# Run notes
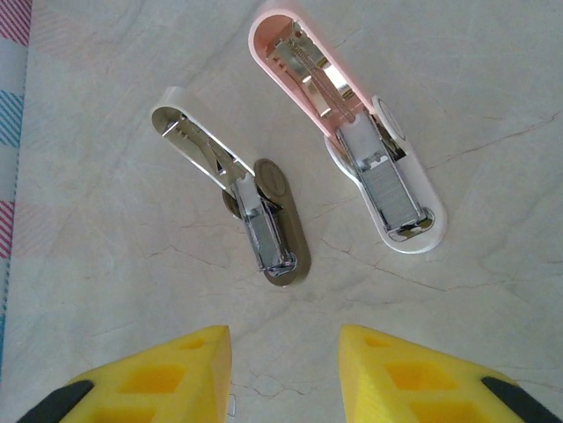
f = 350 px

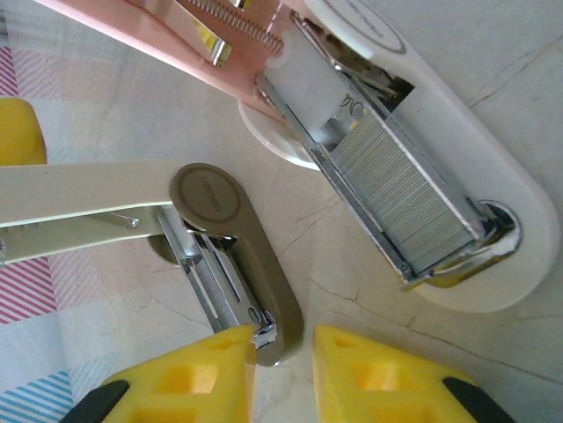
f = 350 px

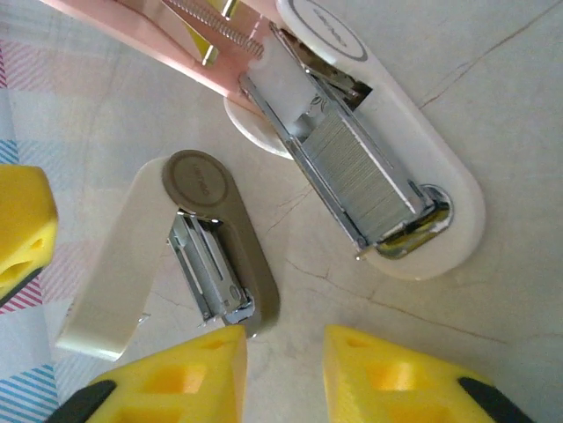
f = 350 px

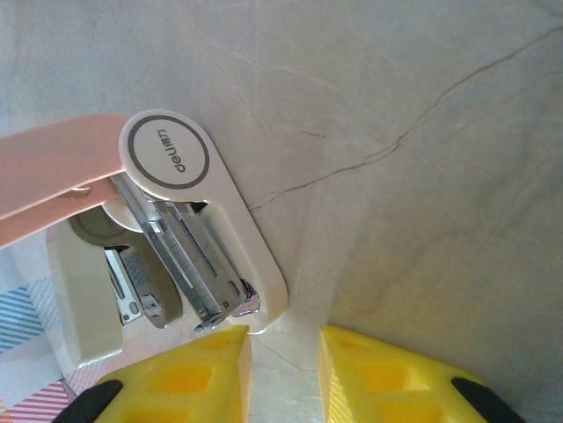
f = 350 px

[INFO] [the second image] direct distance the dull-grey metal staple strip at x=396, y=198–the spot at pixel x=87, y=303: 34.0 cm
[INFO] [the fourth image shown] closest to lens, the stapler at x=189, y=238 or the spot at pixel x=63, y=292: The stapler at x=189, y=238
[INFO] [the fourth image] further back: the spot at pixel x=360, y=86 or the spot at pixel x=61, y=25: The spot at pixel x=61, y=25
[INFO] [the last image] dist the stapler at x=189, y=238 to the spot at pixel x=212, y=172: 1.8 cm
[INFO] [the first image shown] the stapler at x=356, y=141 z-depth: 14.7 cm
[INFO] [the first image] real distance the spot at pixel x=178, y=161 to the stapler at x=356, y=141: 15.3 cm
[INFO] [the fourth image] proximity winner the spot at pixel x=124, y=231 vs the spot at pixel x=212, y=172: The spot at pixel x=212, y=172
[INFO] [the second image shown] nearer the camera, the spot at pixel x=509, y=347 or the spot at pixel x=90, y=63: The spot at pixel x=509, y=347
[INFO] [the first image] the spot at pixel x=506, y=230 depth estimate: 12.8 cm
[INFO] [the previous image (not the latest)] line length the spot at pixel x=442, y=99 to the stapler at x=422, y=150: 1.3 cm
